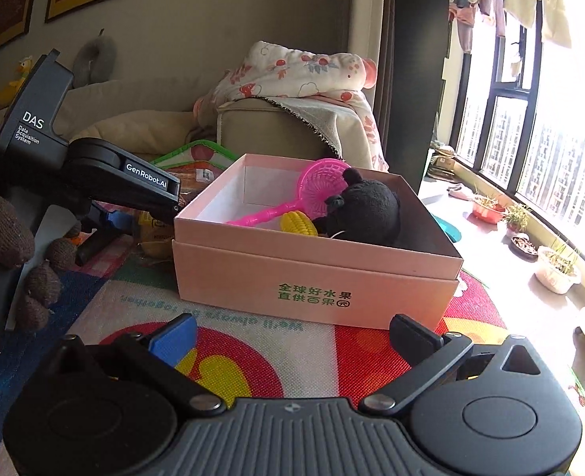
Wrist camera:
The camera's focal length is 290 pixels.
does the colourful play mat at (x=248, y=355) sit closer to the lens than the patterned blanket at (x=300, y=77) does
yes
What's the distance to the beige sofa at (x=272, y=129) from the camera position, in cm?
Roughly 46.7 centimetres from the viewpoint.
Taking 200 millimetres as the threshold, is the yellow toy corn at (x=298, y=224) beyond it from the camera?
yes
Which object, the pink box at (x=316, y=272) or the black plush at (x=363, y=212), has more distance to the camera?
The farther one is the black plush.
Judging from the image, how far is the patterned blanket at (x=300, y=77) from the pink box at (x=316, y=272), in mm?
roughly 452 millimetres
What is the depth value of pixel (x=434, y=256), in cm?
Its depth is about 17.5 centimetres.
